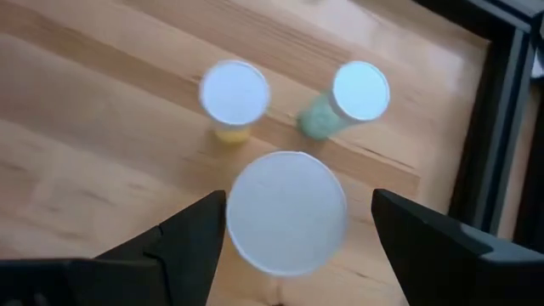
move needed by the fingertips to reach the round white cap at (235, 93), gripper frame
(in m) Just the number. Positive means left and down and forward.
Answer: (0.027, -0.040, 0.012)
Compute the displacement from the fingertips to the small pale bottle at (354, 103) in the end-effector frame. (in m) Just the number. Positive means left and down and forward.
Answer: (-0.020, -0.036, 0.017)
